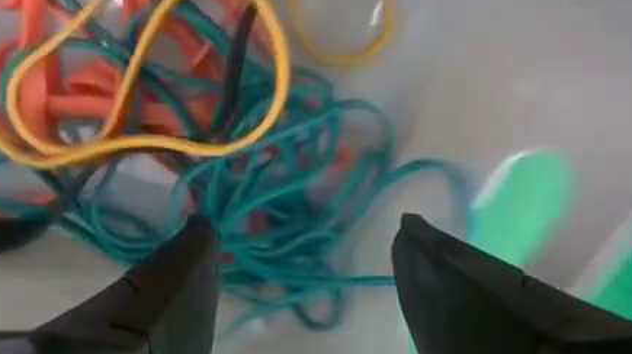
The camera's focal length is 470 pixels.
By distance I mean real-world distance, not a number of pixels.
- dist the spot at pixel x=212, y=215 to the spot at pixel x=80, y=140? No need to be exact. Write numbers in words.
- Four centimetres.
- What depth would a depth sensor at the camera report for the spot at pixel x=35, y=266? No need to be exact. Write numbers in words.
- Fourteen centimetres.
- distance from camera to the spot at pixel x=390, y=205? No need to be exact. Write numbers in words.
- Seventeen centimetres.
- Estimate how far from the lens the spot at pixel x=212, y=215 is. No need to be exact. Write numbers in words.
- Fourteen centimetres.
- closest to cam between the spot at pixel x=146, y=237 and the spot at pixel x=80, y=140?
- The spot at pixel x=80, y=140.
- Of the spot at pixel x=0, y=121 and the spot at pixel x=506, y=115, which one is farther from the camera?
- The spot at pixel x=506, y=115.
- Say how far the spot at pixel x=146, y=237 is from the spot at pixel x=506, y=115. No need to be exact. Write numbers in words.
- Thirteen centimetres.
